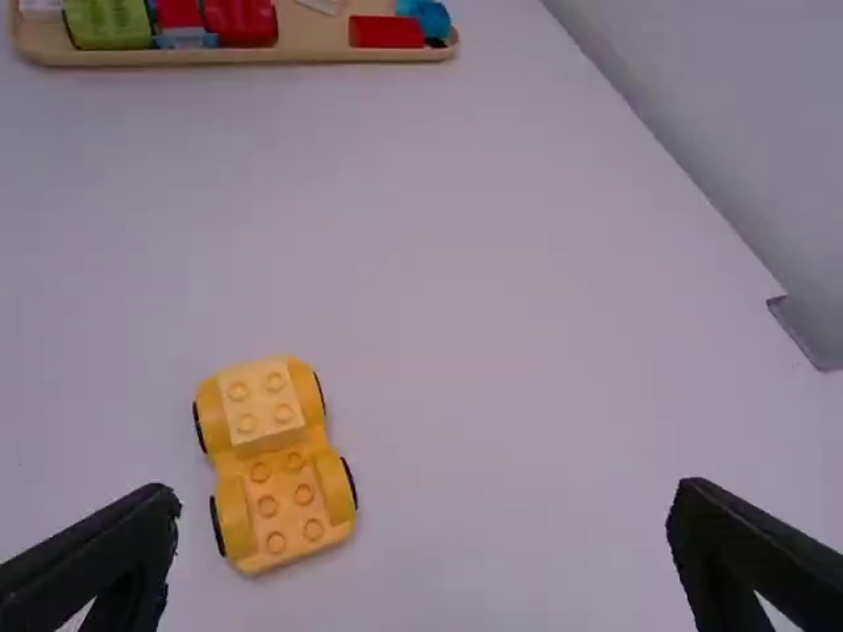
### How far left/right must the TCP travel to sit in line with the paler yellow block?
Left: 63 millimetres.

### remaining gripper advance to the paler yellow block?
101 millimetres.

